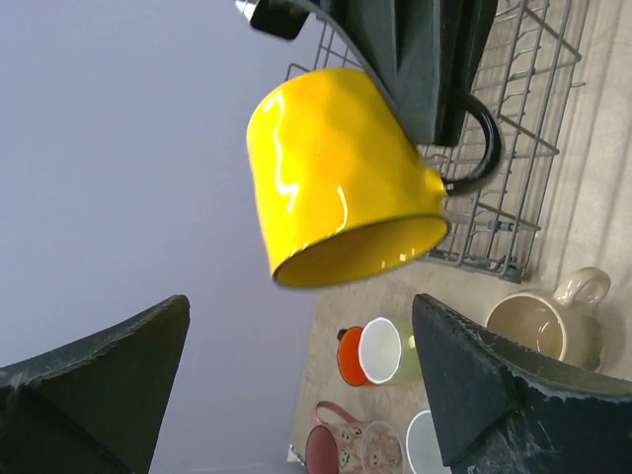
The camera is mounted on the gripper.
the yellow cup at (336,178) camera distance (m) = 0.154
pixel (448,348) camera distance (m) = 0.108
pixel (418,348) camera distance (m) = 0.140
pixel (105,186) camera distance (m) = 0.644
pixel (123,40) camera distance (m) = 0.642
pixel (410,335) camera distance (m) = 0.485
